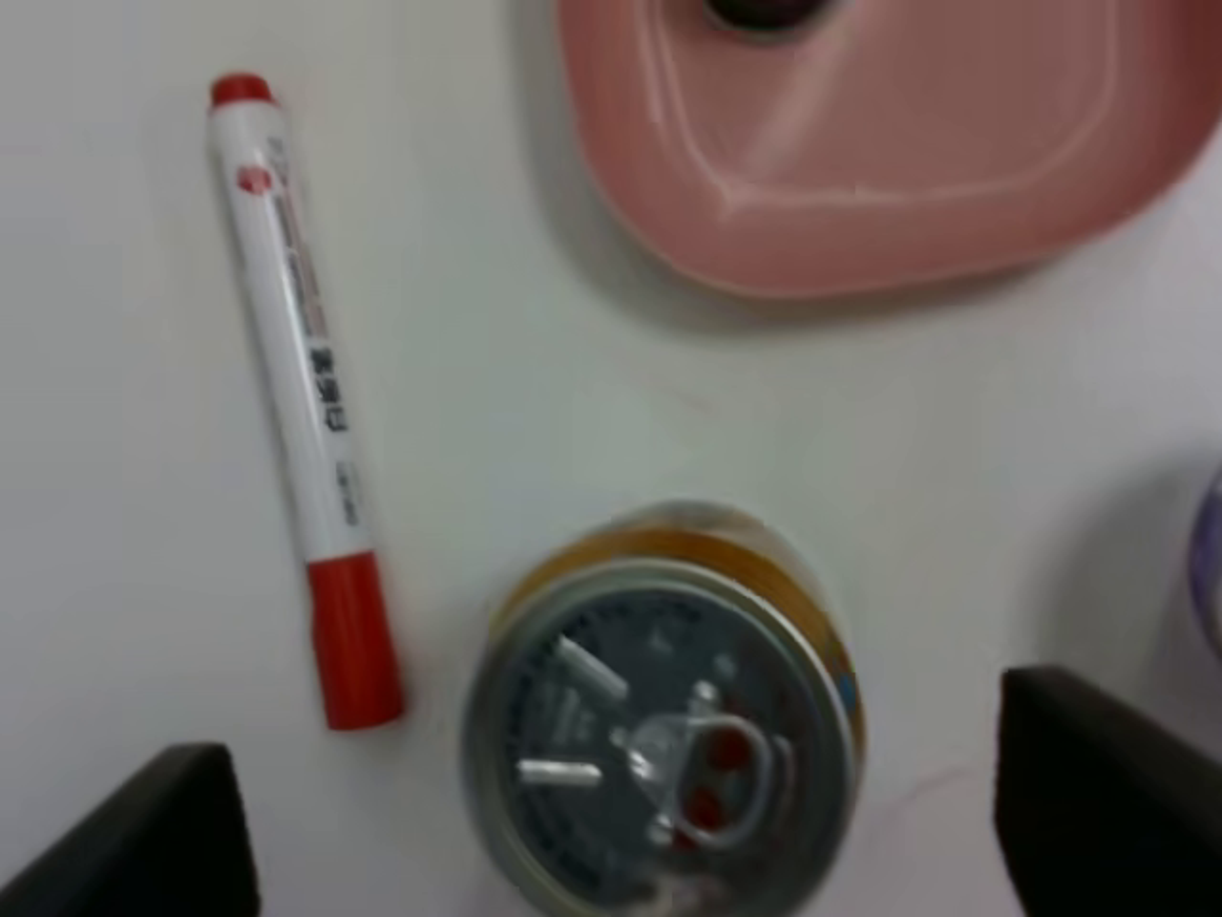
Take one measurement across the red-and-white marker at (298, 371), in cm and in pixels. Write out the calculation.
True size ≈ 15.7 cm
Edge pixels: (240, 74), (369, 727)
Size in the image = √((369 - 240)² + (727 - 74)²) = 666 px
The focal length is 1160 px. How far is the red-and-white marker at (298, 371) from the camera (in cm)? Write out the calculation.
Distance from the camera = focal length × true size / size in the image = 1160 × 15.7 / 666 = 27.3 cm
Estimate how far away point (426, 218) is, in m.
0.285
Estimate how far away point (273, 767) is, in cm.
29.5
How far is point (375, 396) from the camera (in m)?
0.288
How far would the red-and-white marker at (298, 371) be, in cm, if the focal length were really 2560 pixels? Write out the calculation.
Distance from the camera = focal length × true size / size in the image = 2560 × 15.7 / 666 = 60.3 cm
